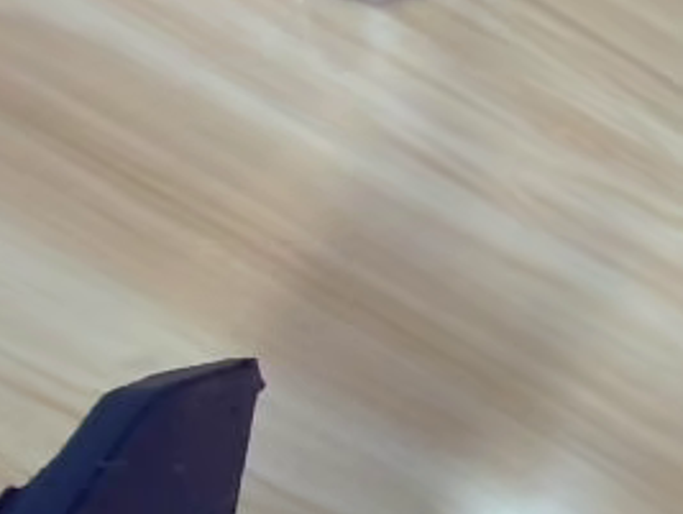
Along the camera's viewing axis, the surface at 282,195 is 31.9 cm out.
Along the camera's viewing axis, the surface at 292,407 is 29.6 cm out.
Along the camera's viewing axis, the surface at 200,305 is 31.0 cm out.
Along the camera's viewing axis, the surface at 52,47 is 34.3 cm out.
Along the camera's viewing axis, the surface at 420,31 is 33.1 cm out.
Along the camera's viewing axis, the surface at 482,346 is 29.4 cm out.
